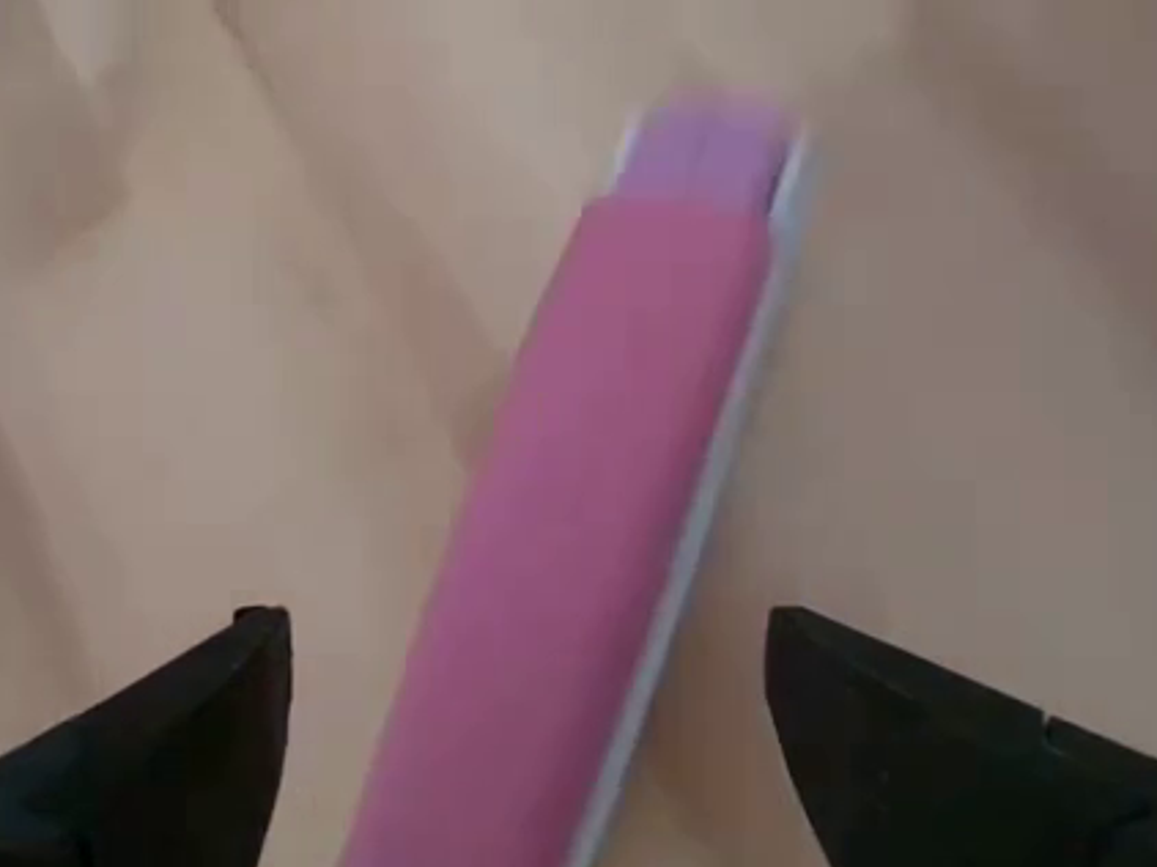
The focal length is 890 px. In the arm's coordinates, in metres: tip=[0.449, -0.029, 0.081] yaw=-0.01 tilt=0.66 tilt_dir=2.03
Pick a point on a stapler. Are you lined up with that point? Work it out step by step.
Stapler: at (588, 547)
Spot straight below the gripper: (568, 660)
Gap right in the image ≈ 0.003 m
Gap up in the image ≈ 0.016 m
Image right, in the arm's axes = (cos(yaw), sin(yaw)) = (cos(-0.01), sin(-0.01)) = (1.000, -0.010)
Image up, in the arm's axes = (-sin(yaw), cos(yaw)) = (0.010, 1.000)
Move = gap right × image right + gap up × image up = 0.003 × (1.000, -0.010) + 0.016 × (0.010, 1.000) = (0.003, 0.016) m
New position = tip + move = (0.449, -0.029) + (0.003, 0.016) = (0.452, -0.013) m
Distance to move = √(0.003² + 0.016²) = 0.016 m
Lined up (within 0.02 m)? 0.016 < 0.02, so yes
